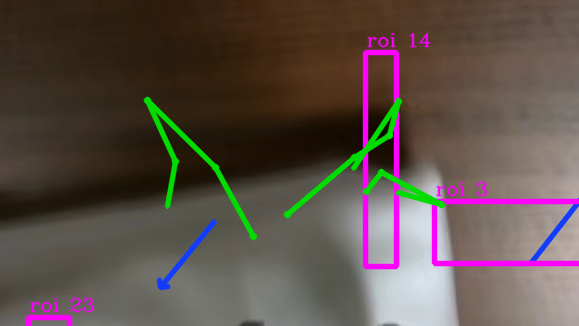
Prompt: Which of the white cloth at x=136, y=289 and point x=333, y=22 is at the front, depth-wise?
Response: Point x=333, y=22

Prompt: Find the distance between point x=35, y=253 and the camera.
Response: 14.0cm

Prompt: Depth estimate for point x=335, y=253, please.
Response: 12.9cm

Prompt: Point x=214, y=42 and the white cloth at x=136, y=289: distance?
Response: 7.3cm

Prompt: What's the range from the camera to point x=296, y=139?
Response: 11.6cm

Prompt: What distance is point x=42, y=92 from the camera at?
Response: 11.9cm

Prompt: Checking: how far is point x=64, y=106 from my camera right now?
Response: 12.0cm

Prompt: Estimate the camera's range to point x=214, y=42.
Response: 10.8cm

